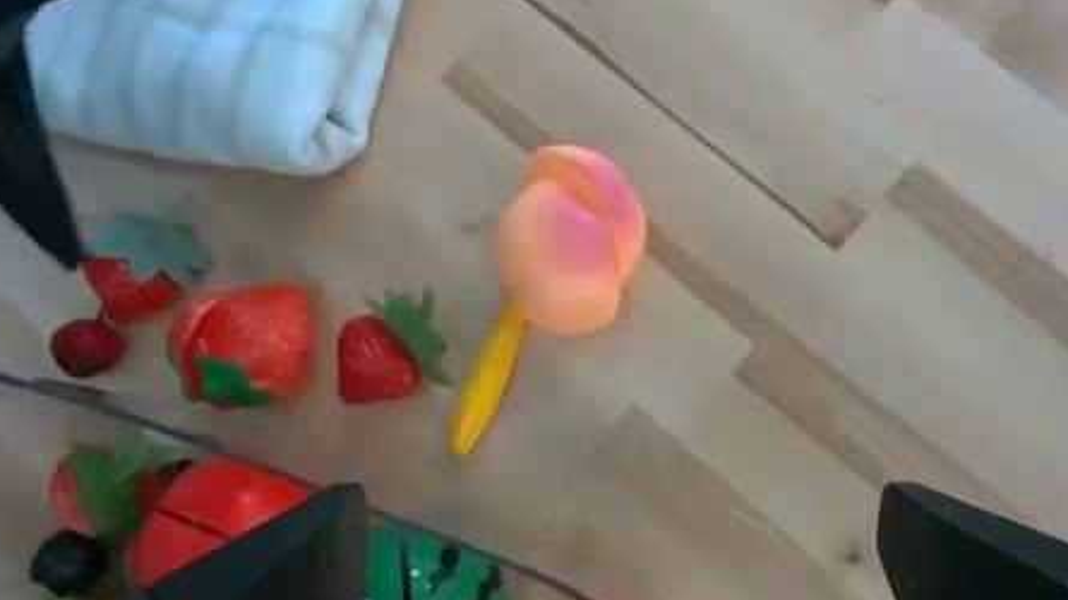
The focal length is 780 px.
Query: Before I do anything, I need to know how wide the pink-orange toy fruit at (x=572, y=219) is. [m]
Result: approximately 0.045 m
Query: What's the z-distance of the striped watermelon from the camera in m?
Result: approximately 0.229 m
